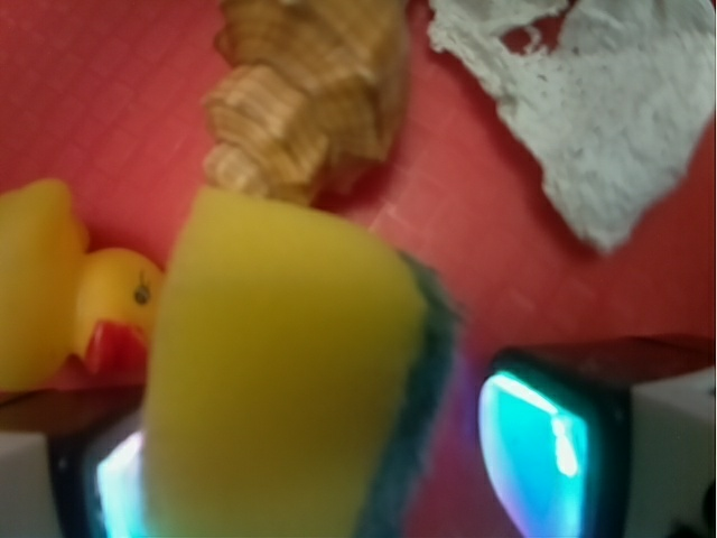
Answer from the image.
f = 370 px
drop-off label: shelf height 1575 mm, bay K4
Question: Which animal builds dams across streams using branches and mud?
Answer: The beaver

Question: How far is the surface at (102, 109) located from the surface at (139, 47)? Give it in millimetres. A rough figure will do. Say it as you would aloud.
Answer: sixteen millimetres

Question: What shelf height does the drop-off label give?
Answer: 1575 mm

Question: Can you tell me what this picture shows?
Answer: A yellow sponge with a dark green scouring side sits between two gripper fingers over a red surface, with a yellow rubber duck, a brown spiral seashell and a ragged whitish piece of material nearby.

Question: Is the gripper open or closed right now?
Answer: The gripper is open.

